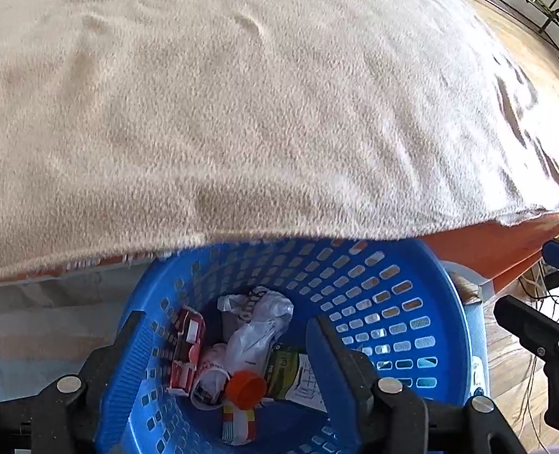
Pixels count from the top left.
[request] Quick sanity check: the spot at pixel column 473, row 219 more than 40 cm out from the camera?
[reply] no
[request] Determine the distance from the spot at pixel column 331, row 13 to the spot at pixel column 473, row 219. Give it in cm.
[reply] 18.4 cm
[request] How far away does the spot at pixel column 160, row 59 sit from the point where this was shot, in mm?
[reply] 163 mm
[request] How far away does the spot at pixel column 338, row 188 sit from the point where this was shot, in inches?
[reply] 6.3 in
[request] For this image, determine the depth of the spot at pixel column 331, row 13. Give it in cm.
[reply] 22.5 cm
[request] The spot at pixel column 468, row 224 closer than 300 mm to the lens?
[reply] yes
